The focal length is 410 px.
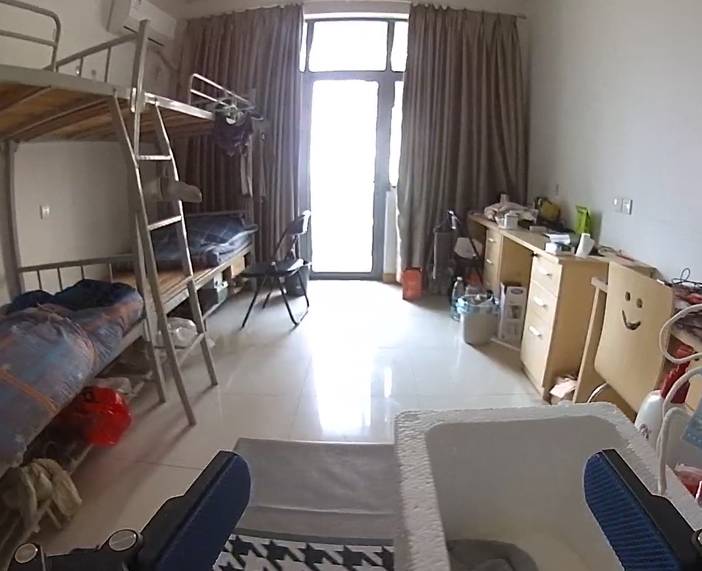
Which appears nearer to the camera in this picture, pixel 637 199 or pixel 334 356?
pixel 637 199

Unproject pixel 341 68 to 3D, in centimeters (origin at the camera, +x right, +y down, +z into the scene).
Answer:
(-16.2, -207.8, 349.4)

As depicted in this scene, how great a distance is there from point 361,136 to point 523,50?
5.882ft

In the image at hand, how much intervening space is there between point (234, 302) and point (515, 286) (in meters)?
2.23

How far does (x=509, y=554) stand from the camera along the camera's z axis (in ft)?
0.78

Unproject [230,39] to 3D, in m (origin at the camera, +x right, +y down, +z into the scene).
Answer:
(-1.236, -2.368, 3.278)

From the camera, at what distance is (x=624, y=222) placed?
6.237 feet

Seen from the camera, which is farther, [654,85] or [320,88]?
[320,88]

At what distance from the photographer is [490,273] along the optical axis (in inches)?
109.92

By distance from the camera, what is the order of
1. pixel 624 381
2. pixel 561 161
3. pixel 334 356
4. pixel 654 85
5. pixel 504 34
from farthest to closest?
pixel 504 34 > pixel 561 161 > pixel 334 356 > pixel 654 85 > pixel 624 381

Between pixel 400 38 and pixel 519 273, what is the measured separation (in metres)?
2.56

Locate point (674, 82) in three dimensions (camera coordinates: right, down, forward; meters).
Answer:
(1.499, -1.086, 1.334)

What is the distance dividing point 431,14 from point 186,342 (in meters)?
3.41

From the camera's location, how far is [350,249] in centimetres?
392.0

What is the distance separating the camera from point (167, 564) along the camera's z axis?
2.41 inches

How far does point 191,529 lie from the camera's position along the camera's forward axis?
0.07 m

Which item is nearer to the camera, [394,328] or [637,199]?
[637,199]

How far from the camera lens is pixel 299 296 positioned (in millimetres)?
3430

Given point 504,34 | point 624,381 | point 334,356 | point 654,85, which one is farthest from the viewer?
point 504,34

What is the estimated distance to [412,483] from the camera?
7.80 inches

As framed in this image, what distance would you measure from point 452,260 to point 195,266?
1.98 meters

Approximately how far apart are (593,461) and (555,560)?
243 mm

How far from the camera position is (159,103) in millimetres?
1719
